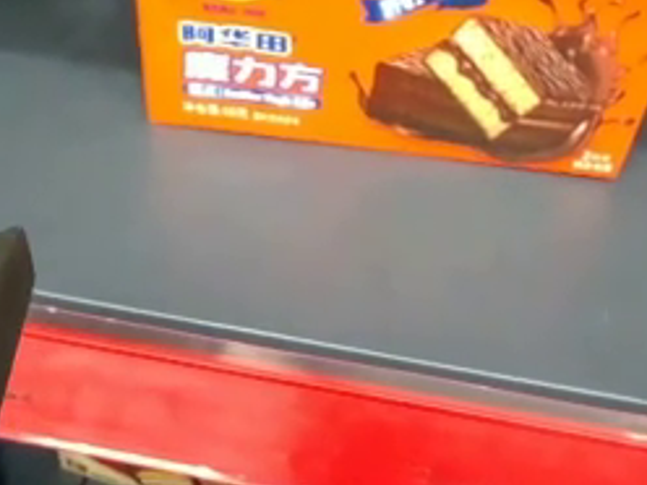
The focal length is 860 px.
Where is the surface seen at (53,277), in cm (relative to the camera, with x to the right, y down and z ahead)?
(-8.4, 1.1, 26.3)

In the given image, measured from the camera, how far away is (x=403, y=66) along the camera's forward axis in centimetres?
28.9

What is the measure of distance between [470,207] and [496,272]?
1.22 inches

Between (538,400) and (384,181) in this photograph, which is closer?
(538,400)

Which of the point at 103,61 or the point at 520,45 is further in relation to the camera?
the point at 103,61

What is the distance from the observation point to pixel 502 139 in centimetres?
30.8

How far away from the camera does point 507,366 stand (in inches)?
9.91

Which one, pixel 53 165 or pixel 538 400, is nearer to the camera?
pixel 538 400

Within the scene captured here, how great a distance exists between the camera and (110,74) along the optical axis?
0.338m

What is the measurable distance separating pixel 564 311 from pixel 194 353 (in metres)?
0.116

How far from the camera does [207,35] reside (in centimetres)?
28.8

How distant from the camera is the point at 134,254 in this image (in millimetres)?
272

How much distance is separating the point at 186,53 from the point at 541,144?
5.08 inches

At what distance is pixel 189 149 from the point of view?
12.20 inches

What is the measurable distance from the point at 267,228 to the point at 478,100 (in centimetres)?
8.5

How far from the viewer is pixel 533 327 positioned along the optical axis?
0.264m

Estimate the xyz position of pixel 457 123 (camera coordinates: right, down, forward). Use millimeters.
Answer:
(47, -41, 305)

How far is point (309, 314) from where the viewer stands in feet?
0.852

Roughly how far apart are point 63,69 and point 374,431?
19.4cm

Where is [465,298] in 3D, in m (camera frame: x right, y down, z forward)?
(0.045, 0.018, 0.269)

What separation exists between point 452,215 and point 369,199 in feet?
0.096
